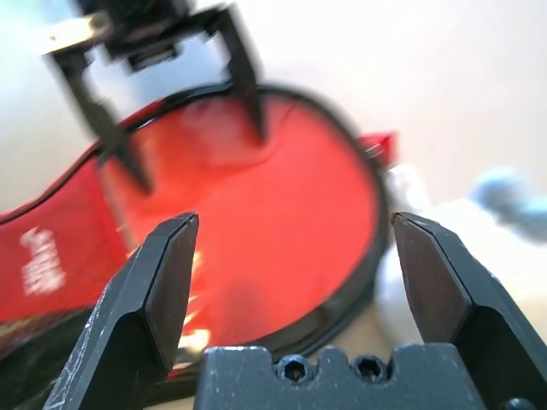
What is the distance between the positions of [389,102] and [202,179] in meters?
0.160

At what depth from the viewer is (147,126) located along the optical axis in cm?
21.7

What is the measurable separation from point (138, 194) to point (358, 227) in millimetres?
137

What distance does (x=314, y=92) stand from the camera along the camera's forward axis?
258mm

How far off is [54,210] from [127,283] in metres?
0.139

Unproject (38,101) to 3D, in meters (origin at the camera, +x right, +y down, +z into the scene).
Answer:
(-0.156, -0.070, 0.226)

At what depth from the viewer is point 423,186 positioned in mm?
241

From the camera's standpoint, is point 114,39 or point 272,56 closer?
point 114,39

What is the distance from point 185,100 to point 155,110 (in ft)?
0.068

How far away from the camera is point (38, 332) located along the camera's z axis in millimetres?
163

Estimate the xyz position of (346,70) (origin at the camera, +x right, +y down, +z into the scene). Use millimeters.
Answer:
(63, -108, 269)

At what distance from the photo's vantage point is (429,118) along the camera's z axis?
263 mm

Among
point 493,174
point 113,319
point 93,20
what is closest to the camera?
point 113,319

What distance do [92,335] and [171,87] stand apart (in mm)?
210

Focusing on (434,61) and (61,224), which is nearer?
(61,224)

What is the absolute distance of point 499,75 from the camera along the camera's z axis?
28.9 cm

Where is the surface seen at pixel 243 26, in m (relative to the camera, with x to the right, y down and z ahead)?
(-0.021, -0.145, 0.272)

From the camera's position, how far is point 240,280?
0.193 meters

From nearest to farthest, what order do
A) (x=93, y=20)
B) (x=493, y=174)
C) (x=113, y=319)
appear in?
(x=113, y=319) → (x=93, y=20) → (x=493, y=174)

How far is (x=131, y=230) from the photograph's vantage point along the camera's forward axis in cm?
19.0

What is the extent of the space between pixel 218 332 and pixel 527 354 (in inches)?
5.68

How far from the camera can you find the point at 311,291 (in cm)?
19.5

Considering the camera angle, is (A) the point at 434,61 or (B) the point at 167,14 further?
(A) the point at 434,61
